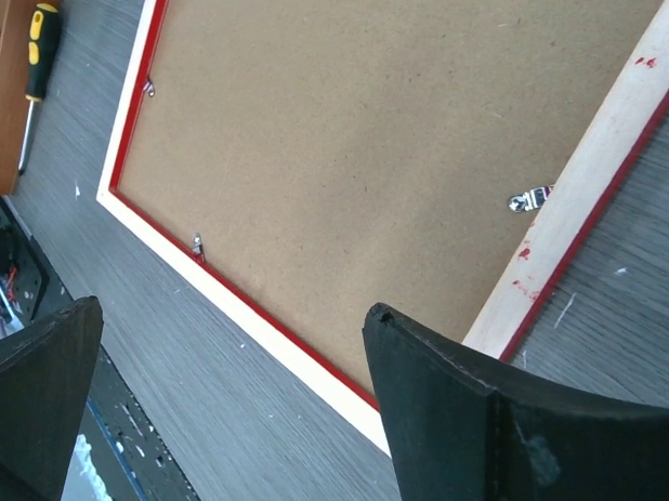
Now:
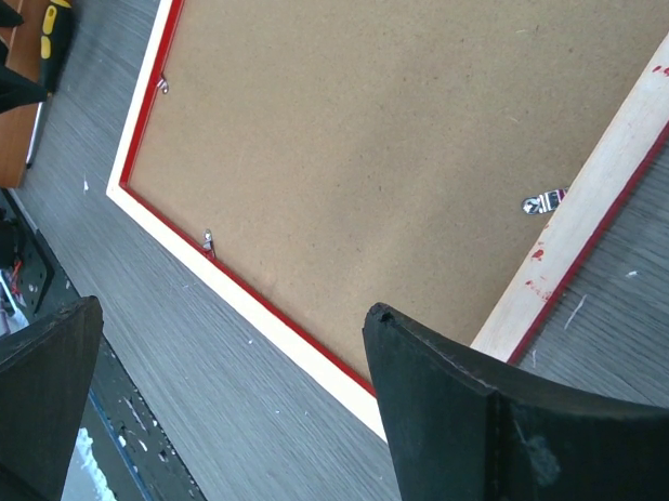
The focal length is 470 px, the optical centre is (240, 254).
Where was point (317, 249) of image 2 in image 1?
[305, 251]
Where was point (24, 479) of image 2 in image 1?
on the gripper
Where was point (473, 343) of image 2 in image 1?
[464, 344]
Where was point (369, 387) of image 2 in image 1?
[362, 390]
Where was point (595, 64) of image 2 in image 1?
[578, 57]
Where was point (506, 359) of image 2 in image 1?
[499, 360]
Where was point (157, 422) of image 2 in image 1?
[153, 428]
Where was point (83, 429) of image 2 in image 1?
[82, 435]
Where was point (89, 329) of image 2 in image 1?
on the gripper
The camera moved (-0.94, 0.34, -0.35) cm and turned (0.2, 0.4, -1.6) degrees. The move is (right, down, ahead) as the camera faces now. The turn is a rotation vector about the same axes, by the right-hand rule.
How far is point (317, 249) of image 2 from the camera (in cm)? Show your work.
Match in image 1: (305, 251)
Lens distortion: small
Corrected for the turn = (305, 251) rotated by (-0.2, -0.4, 1.6) degrees = (302, 254)
Shift in x = 302 - 317 = -15 px
Pixels from centre = 302 - 240 = 62 px
Depth = (focal length * move right - pixels from centre * move ahead) / shift = (470 * (-0.94) - 62 * (-0.35)) / (-15) = (-441.8 - (-21.7)) / (-15) = -420.1 / (-15) = 28.0 cm
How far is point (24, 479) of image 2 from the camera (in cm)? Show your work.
Match in image 1: it moves with the camera, so can't triangulate
Depth ≈ 9.8 cm
